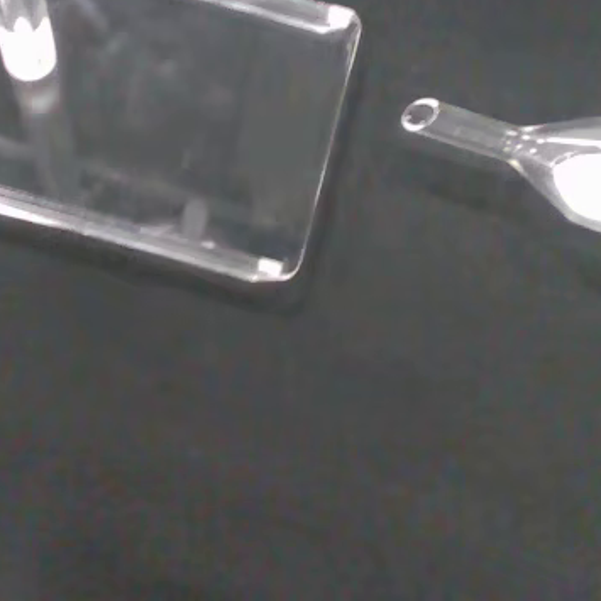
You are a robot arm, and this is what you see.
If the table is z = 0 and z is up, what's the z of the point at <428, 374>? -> 0.0 cm
